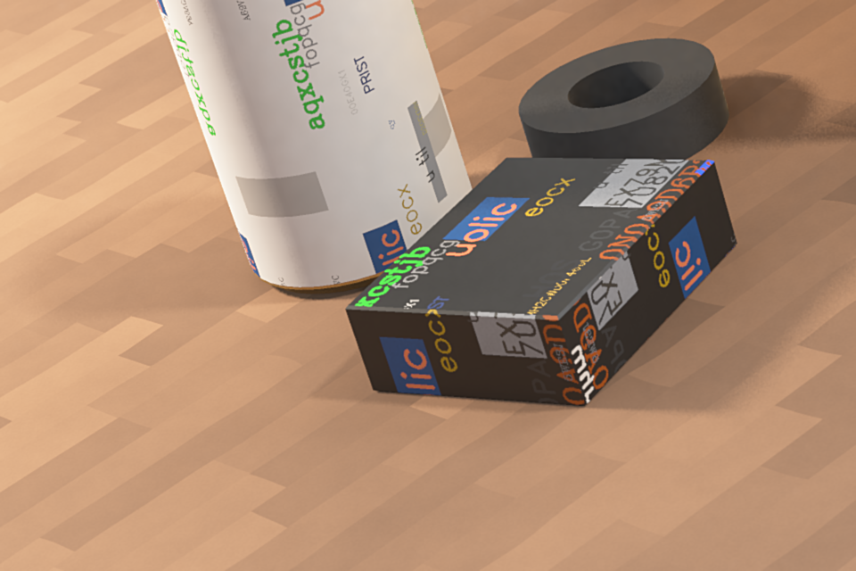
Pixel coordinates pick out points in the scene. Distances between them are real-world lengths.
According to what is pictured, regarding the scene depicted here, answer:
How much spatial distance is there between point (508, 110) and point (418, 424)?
0.672 ft

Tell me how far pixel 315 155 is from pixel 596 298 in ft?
0.403

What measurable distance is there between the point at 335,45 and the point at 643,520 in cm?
20.4

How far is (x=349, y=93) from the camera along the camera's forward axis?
0.956 m

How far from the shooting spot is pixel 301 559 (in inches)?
33.42

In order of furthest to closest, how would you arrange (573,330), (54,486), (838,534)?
(54,486)
(573,330)
(838,534)

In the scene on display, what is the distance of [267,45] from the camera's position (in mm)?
946

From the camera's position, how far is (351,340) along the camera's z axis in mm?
956

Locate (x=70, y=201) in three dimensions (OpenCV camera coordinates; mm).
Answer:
(-125, -29, 1116)

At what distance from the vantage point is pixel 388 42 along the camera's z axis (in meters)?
0.961

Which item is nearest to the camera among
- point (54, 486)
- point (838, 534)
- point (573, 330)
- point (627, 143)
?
point (838, 534)

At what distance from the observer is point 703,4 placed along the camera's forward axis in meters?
1.107

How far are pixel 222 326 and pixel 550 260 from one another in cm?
13.7

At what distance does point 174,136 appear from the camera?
114.1cm

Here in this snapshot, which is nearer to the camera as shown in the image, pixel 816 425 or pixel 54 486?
pixel 816 425

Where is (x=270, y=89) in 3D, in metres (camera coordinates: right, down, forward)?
(-0.047, -0.058, 0.953)

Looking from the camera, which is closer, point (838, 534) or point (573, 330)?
point (838, 534)

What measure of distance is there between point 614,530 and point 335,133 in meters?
0.195

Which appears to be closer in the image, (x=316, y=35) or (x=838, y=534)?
(x=838, y=534)

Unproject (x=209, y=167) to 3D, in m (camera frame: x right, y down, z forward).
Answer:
(-0.076, -0.041, 1.107)

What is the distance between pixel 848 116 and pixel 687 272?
4.23 inches

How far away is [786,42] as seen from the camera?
1057mm

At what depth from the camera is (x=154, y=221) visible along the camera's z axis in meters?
1.079
